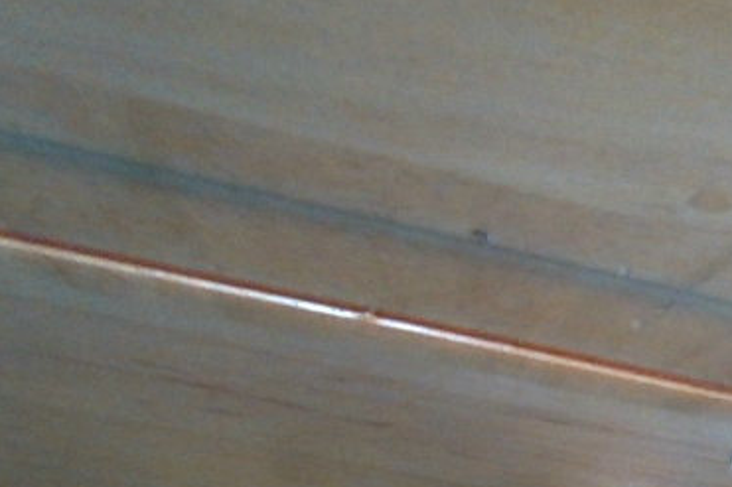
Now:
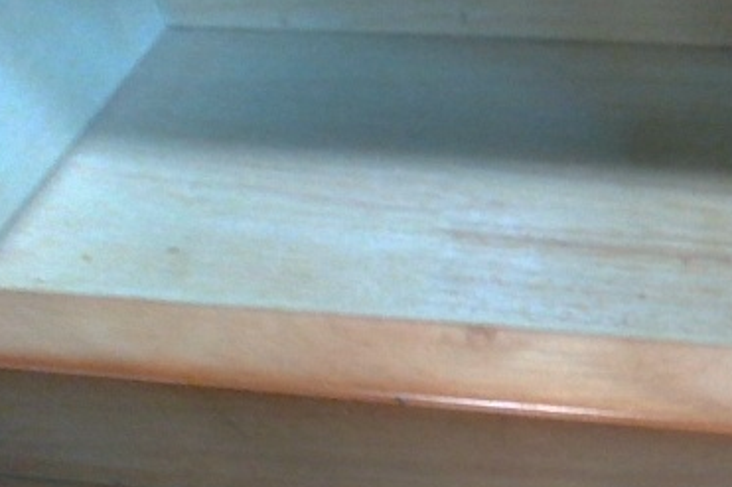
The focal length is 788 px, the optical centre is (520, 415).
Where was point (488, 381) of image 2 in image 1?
moved
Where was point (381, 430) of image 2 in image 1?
moved
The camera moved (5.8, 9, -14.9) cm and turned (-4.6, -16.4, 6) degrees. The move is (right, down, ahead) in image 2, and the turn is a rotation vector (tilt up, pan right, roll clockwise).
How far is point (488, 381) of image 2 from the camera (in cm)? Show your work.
Same point in image 1: it moved, so can't triangulate
Estimated depth: about 9.7 cm
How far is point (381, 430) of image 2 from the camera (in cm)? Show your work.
Same point in image 1: it moved, so can't triangulate
Estimated depth: about 10.2 cm
